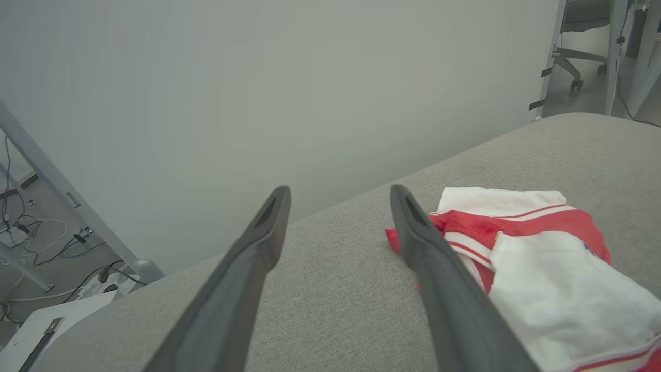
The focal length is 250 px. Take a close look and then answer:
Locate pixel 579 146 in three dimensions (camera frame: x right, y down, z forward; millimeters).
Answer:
(427, -53, 413)

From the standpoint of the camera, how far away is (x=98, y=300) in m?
0.61

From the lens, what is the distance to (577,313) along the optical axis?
154mm

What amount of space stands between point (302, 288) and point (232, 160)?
1.127 feet

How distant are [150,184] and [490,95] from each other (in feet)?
2.80

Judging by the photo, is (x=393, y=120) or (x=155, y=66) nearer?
(x=155, y=66)

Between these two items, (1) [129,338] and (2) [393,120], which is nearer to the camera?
(1) [129,338]

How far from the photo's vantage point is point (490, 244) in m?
0.22

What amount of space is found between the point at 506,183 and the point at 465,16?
406 mm

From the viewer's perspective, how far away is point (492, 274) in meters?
0.20

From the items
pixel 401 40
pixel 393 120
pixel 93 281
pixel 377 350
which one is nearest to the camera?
pixel 377 350

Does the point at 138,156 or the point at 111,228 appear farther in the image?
the point at 111,228

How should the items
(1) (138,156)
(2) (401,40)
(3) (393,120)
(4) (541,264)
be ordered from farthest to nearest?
(3) (393,120), (2) (401,40), (1) (138,156), (4) (541,264)

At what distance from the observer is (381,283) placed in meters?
0.27

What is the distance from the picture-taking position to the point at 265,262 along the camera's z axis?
79mm

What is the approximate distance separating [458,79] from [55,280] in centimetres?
164.3

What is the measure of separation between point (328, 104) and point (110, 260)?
1.16 meters

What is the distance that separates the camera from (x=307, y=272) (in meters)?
0.31

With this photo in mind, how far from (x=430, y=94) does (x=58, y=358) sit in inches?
31.38

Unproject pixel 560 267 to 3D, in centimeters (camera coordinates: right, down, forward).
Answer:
(16.6, 6.5, 17.4)

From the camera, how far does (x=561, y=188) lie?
0.34 meters

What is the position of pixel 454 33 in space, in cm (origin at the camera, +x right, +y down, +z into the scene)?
(27.9, -32.3, 55.5)

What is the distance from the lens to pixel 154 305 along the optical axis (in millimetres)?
322
